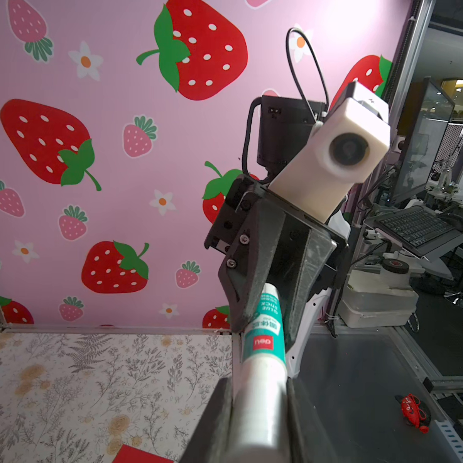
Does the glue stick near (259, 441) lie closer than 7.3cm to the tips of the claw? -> yes
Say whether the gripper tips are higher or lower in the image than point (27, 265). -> lower
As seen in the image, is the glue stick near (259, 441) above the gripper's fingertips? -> no
